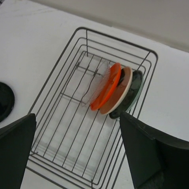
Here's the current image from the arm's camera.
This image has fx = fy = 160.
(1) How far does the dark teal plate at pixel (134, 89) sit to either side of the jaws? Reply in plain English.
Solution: About 13.0 cm right.
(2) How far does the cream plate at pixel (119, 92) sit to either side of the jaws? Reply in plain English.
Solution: About 9.5 cm right.
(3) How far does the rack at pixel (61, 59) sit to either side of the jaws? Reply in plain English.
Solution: About 7.0 cm left.
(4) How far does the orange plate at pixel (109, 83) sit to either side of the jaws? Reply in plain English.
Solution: About 7.7 cm right.
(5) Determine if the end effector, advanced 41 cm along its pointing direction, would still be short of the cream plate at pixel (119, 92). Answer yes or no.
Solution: No
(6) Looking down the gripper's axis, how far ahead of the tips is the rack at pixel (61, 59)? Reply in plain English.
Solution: 37.4 cm in the pointing direction.
